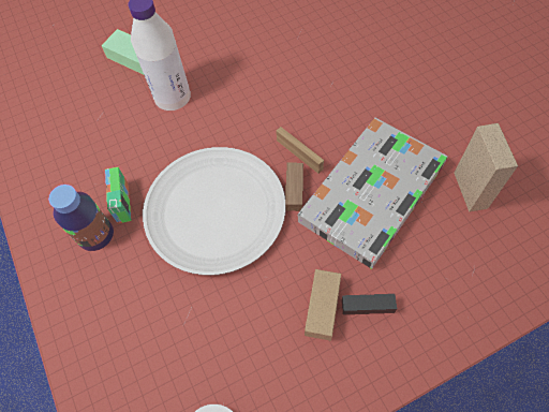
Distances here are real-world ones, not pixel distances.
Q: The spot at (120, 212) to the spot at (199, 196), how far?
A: ~10.3 centimetres
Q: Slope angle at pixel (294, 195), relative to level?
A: ~0 deg
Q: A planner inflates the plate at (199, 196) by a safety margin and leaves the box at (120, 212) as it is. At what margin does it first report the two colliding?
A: ~1.9 centimetres
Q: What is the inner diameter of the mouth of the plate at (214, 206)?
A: ~17.6 centimetres
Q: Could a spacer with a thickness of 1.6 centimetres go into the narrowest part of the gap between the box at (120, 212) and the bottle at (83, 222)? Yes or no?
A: No
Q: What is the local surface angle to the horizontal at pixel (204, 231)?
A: ~0 deg
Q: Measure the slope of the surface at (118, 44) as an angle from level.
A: ~0 deg
